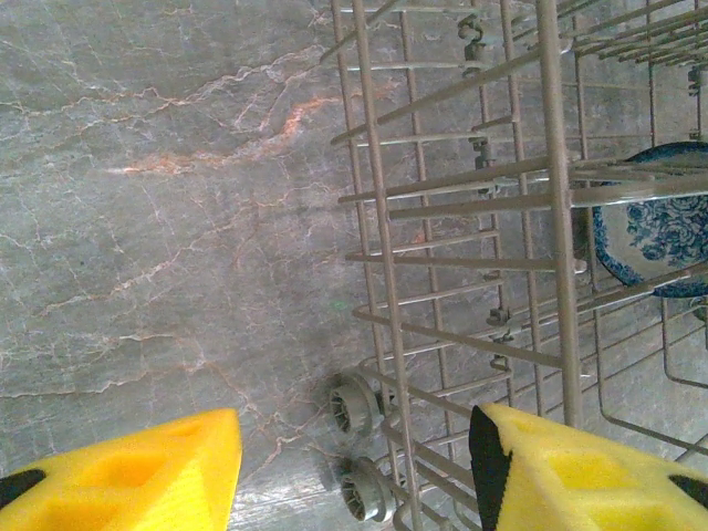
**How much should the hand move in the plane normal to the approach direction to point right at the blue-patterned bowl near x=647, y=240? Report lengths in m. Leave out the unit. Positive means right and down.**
0.253, 0.070

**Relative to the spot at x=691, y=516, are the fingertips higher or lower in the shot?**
higher

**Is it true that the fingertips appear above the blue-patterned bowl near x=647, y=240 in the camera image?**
no

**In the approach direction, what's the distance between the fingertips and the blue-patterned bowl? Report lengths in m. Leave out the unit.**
0.280

